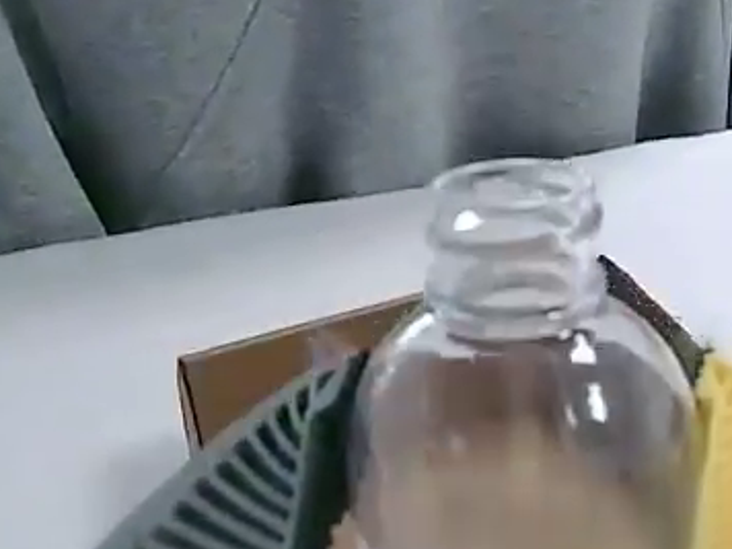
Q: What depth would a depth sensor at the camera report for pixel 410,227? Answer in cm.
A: 53.0 centimeters, roughly.
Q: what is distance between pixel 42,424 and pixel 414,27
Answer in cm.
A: About 29.2 centimeters.
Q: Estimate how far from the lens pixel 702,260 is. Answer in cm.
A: Around 48.1 centimeters.
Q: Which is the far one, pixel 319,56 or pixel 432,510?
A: That would be pixel 319,56.
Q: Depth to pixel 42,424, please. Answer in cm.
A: About 41.5 centimeters.
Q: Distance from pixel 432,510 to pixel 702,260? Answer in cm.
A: The distance is about 41.3 centimeters.
